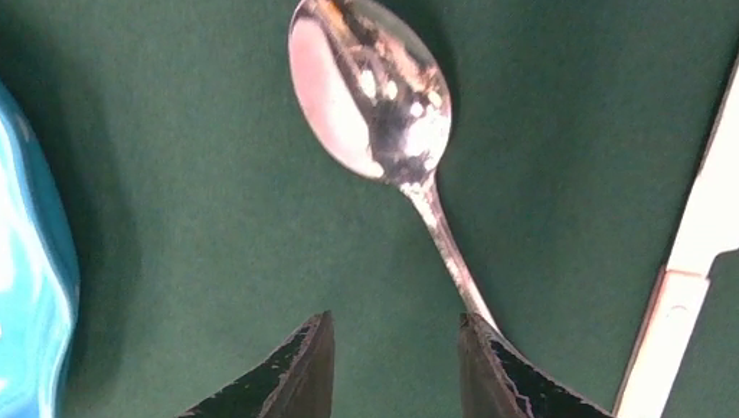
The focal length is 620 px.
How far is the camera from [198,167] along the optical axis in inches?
6.97

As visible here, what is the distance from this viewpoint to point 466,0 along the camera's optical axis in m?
0.15

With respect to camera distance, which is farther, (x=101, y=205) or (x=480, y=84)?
(x=101, y=205)

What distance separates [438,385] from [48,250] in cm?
11.6

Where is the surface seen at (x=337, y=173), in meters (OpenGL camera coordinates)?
(-0.008, 0.009, -0.172)

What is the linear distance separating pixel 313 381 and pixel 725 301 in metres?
0.13

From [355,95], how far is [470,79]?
3.6cm

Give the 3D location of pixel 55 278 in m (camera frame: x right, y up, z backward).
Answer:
(-0.083, -0.019, -0.167)

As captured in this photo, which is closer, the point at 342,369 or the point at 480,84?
the point at 480,84

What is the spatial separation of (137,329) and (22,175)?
61 millimetres

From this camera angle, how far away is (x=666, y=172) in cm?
16.1

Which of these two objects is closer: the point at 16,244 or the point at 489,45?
the point at 489,45

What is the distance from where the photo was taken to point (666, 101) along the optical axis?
0.15 meters

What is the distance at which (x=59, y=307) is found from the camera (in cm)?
17.1

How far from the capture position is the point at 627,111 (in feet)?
0.52

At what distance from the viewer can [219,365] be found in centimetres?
19.7

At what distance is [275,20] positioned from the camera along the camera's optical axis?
0.16 metres

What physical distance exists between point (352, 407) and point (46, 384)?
0.295 ft

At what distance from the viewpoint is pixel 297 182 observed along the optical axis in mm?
175

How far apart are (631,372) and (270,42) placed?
0.455 ft

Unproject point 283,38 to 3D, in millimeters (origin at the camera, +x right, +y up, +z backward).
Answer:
(-22, 43, -163)
